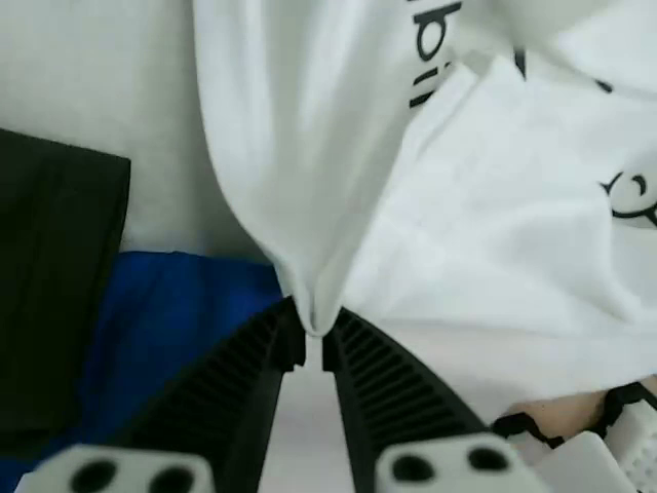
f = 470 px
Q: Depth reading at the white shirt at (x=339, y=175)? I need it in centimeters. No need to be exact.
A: About 14 centimetres from the camera.
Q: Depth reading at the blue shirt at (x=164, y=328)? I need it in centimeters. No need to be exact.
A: About 15 centimetres from the camera.
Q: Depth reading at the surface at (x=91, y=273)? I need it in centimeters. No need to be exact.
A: About 14 centimetres from the camera.
